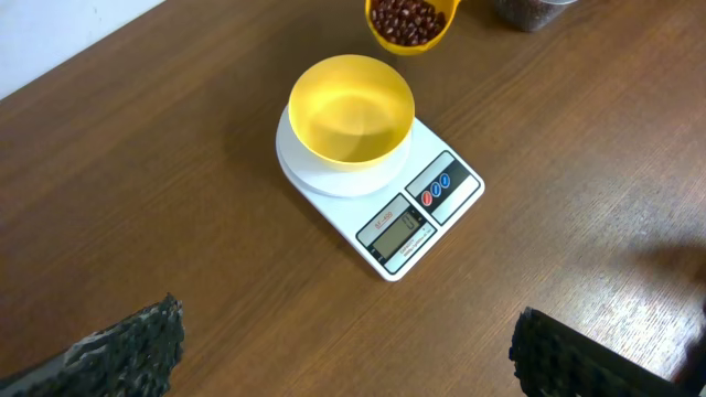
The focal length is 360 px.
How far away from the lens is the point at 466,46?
473 millimetres

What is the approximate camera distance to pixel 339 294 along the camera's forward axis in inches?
14.38

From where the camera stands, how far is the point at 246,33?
1.564 ft

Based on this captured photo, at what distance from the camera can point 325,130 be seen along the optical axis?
0.380m

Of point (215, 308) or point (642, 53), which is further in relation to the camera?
point (642, 53)

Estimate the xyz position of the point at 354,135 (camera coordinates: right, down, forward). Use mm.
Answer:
(1, -68, 379)

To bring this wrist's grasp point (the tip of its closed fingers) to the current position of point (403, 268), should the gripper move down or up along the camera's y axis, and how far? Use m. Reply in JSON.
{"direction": "down", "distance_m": 0.036}

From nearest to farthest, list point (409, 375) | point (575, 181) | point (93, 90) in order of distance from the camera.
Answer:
point (409, 375), point (575, 181), point (93, 90)

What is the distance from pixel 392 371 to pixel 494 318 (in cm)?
11.6

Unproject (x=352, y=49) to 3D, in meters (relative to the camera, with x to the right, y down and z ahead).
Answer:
(-0.001, -0.197, 0.470)

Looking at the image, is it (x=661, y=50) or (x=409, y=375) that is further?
(x=661, y=50)

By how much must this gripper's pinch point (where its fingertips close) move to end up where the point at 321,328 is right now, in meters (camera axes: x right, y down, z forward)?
(-0.031, 0.094, 0.259)

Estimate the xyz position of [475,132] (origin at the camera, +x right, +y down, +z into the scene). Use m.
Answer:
(0.147, -0.079, 0.430)

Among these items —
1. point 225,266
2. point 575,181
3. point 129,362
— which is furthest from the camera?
point 575,181

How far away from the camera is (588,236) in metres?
0.390

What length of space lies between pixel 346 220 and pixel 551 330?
0.289m

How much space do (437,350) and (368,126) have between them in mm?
238

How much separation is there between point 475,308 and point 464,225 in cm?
8.7

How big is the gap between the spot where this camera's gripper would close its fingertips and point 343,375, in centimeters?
28.1

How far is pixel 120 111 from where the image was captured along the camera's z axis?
434 mm

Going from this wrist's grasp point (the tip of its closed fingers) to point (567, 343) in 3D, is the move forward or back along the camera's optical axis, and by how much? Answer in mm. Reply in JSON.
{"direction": "back", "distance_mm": 19}

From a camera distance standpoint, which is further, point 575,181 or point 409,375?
point 575,181

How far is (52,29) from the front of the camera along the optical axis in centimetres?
42.3

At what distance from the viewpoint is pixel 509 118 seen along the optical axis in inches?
17.22

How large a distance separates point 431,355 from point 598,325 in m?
0.174

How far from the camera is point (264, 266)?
1.228 ft

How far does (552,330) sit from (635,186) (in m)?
0.433
